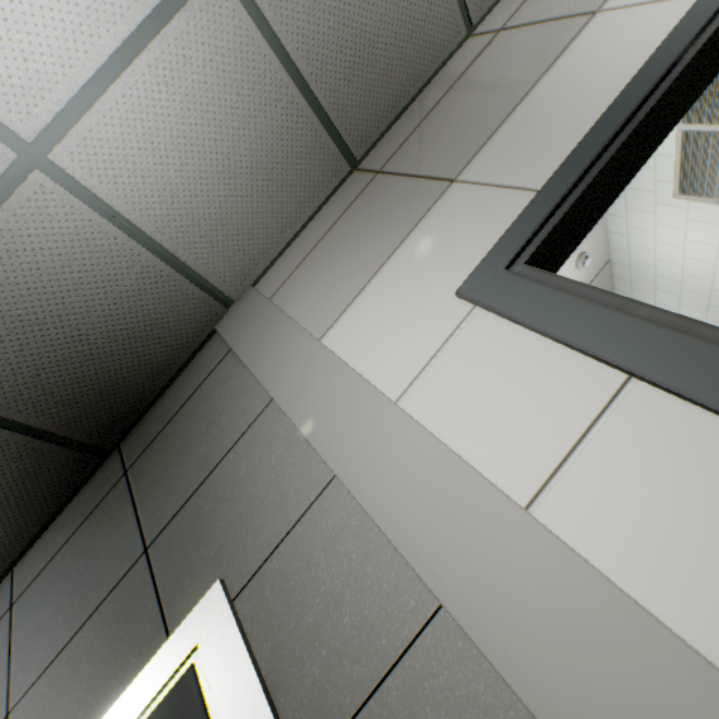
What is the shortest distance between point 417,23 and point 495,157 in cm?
98

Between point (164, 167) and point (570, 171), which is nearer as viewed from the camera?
point (570, 171)

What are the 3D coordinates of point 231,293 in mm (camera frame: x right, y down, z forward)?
(-663, -344, 2091)

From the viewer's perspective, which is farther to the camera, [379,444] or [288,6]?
[288,6]

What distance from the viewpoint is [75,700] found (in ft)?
4.81

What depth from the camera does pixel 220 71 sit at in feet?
5.34

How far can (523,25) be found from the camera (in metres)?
1.99

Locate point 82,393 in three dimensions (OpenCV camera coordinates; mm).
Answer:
(-1296, 158, 1892)

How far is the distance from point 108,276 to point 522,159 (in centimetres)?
178

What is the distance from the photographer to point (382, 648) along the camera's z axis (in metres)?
1.02

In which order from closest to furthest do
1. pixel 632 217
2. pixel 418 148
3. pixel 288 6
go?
pixel 288 6 → pixel 418 148 → pixel 632 217

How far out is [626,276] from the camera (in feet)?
14.7

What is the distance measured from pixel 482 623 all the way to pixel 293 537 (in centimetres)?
62

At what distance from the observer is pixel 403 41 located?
2.01 metres

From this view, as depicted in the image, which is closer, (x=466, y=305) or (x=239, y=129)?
(x=466, y=305)

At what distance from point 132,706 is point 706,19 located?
9.75 feet

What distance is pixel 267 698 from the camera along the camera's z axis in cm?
109

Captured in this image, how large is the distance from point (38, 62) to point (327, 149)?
1.16 metres

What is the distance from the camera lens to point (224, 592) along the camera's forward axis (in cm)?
132

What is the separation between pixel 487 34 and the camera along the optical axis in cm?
214

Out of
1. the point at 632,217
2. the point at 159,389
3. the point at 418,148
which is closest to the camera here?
the point at 418,148

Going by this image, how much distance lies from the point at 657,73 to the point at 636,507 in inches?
57.5

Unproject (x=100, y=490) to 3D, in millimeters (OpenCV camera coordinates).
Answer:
(-1286, 650, 2018)
